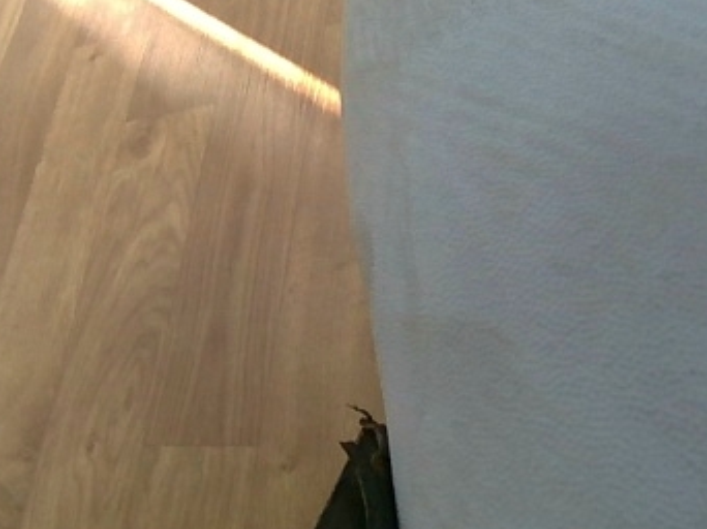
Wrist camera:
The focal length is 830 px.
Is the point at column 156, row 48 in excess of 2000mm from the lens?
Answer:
no
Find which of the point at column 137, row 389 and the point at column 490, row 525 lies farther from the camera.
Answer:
the point at column 137, row 389
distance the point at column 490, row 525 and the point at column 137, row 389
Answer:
614mm
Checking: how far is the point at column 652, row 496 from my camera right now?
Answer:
66mm
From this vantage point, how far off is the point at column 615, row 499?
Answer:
67mm
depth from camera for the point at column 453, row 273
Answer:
73mm
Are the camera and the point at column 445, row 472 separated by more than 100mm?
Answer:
no
